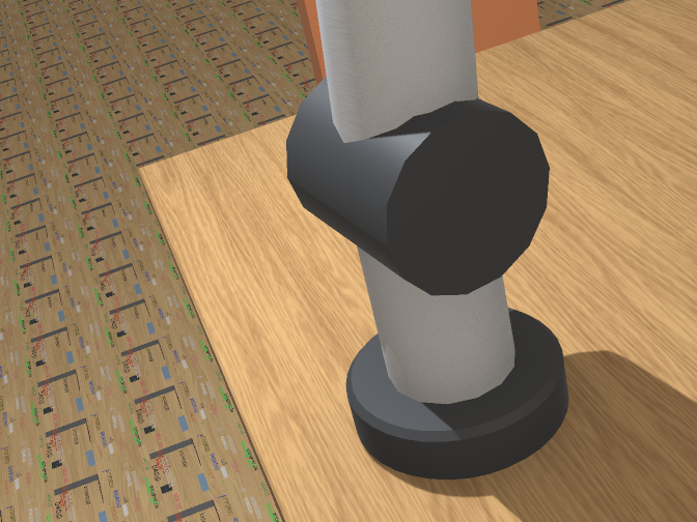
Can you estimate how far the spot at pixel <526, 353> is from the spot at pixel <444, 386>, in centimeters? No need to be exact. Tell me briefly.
roughly 6 centimeters
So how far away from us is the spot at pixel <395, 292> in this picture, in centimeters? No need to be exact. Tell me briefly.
I'd estimate 58 centimeters.
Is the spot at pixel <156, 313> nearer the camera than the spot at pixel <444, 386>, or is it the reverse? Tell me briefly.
Looks like the spot at pixel <444, 386>.
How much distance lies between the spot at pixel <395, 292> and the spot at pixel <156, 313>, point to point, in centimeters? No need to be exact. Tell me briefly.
175 centimeters or so.
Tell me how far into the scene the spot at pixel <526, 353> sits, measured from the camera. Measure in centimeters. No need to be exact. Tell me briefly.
Maybe 64 centimeters.
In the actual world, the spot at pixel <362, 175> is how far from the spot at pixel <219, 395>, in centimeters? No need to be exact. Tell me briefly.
My estimate is 151 centimeters.
